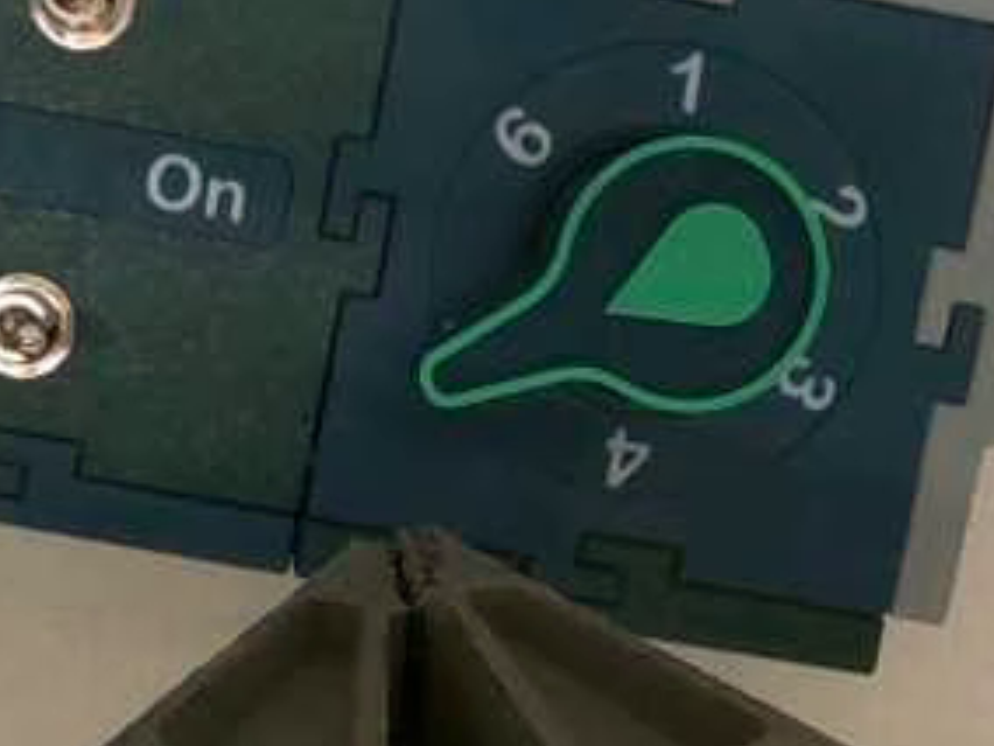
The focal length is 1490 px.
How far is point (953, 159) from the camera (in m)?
0.234
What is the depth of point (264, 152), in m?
0.234
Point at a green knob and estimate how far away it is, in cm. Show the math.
Location: (624, 292)
Opposite edges: (621, 397), (625, 155)
Apparent size = sqrt((625 - 621)^2 + (397 - 155)^2) = 242 px
Physical size: about 3.7 cm
Depth = focal length * physical size / apparent size = 1490 * 3.7 / 242 = 22.8 cm
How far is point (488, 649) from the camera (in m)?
0.107
